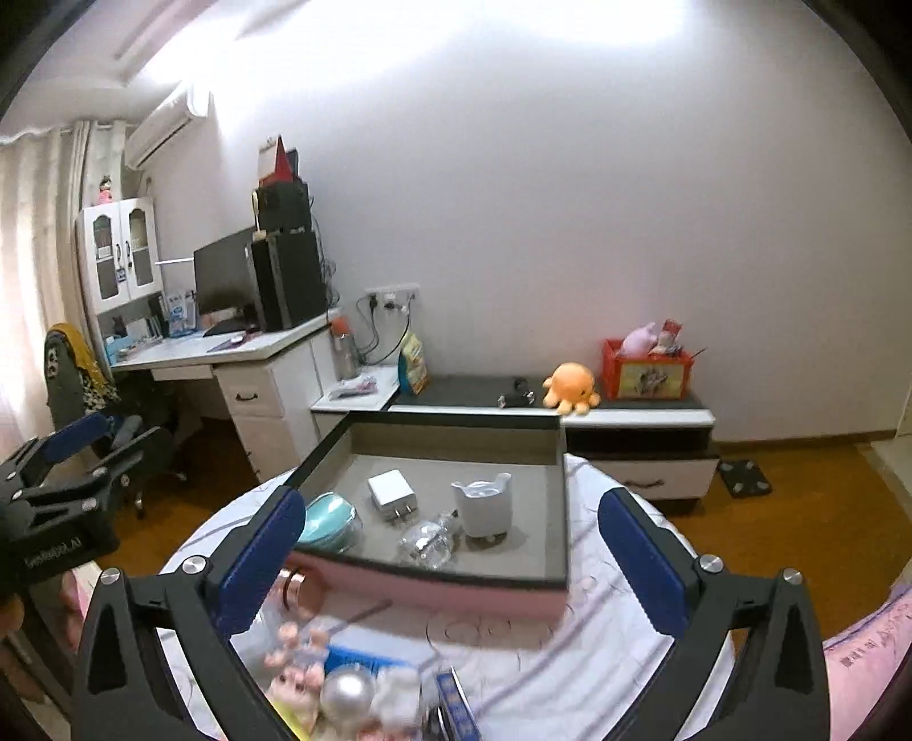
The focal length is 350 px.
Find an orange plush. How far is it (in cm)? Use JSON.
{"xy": [571, 384], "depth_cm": 109.7}
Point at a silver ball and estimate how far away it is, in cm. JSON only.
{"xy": [349, 680], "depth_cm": 15.9}
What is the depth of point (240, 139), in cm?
122.0
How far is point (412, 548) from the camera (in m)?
0.287
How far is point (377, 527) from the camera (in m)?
0.338
